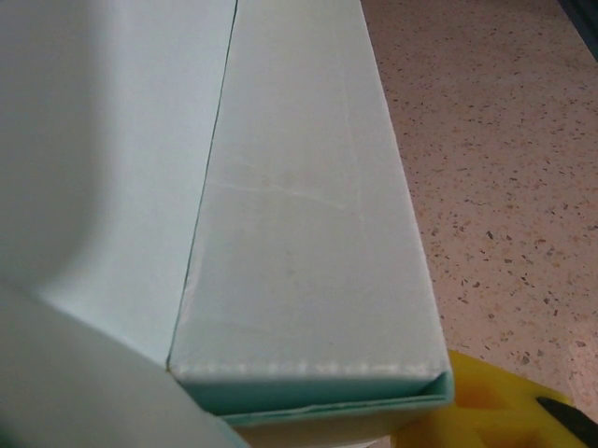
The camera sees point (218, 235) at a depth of 6.9 cm.
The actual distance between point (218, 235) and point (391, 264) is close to 3.3 cm.
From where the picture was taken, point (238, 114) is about 9.0 cm away.
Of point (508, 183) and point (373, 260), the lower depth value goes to point (373, 260).
